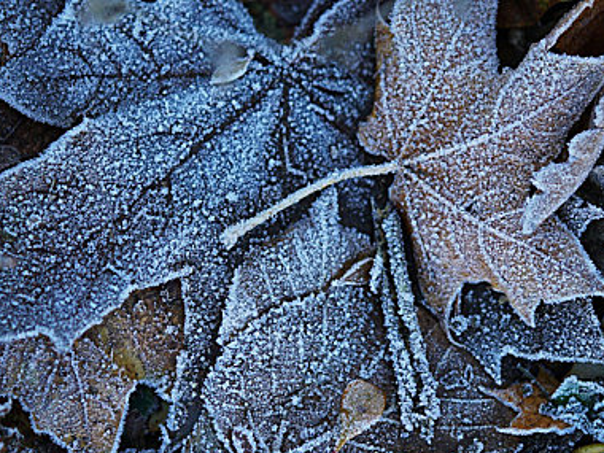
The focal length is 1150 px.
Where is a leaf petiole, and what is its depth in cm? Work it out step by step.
Position in the image: (304, 194)
Opposite edges: (221, 236), (394, 161)
Size in pixels = sqrt((394 - 221)^2 + (236 - 161)^2) = 189 px
True size ≈ 4.4 cm
Distance = focal length * true size / size in pixels = 1150 * 4.4 / 189 = 26.8 cm
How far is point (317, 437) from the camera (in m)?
0.27
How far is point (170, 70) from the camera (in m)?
0.27
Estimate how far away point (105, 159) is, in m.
0.26
